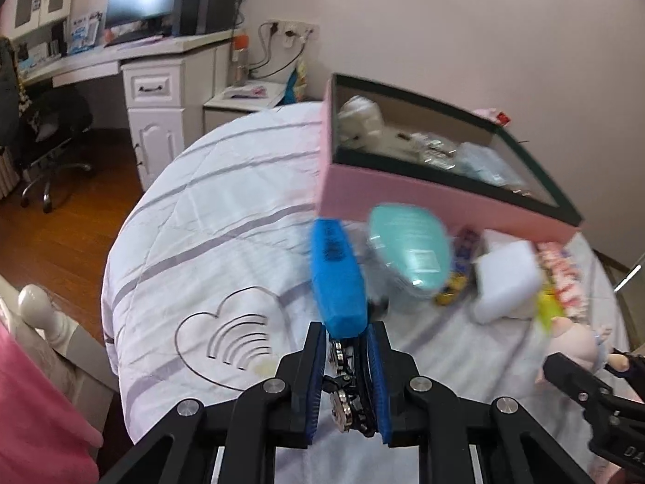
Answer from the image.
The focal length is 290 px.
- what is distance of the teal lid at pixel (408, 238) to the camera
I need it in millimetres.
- Approximately 169 millimetres
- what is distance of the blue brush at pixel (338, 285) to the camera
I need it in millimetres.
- Approximately 129 millimetres
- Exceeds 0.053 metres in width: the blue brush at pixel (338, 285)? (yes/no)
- No
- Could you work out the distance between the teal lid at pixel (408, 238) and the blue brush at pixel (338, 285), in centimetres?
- Approximately 6.2 centimetres
